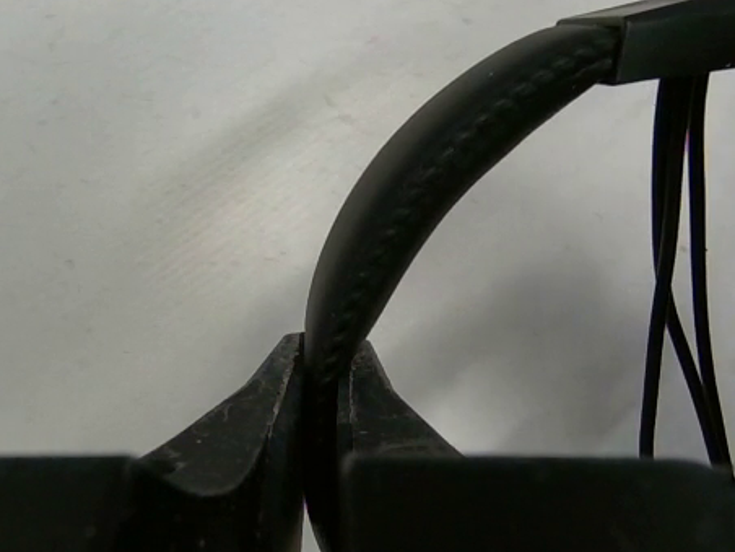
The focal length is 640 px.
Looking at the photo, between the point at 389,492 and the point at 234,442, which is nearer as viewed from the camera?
the point at 389,492

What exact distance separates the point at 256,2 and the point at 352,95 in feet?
0.166

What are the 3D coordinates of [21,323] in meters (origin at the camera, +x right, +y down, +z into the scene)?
(-0.126, 0.017, 0.228)

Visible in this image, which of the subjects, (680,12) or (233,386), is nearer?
(680,12)

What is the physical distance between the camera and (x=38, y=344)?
0.751 feet

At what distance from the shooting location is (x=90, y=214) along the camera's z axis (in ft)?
0.763

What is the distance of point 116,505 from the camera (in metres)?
0.037

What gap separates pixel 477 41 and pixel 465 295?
0.103 m

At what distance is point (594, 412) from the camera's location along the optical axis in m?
0.266

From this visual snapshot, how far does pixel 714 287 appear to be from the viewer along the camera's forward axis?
0.276 m

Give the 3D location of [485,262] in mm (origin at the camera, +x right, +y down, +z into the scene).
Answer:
(47, -5, 259)

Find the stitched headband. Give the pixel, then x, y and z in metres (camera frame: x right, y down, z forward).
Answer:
(462, 145), at (0.015, -0.021, 0.103)

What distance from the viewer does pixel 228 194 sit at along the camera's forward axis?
0.792ft

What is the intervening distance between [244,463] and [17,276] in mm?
191

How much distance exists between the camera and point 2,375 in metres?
0.227

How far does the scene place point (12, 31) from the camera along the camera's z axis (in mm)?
228

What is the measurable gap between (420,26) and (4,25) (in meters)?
0.156

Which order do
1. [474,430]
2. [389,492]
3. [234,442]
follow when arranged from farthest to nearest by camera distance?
1. [474,430]
2. [234,442]
3. [389,492]
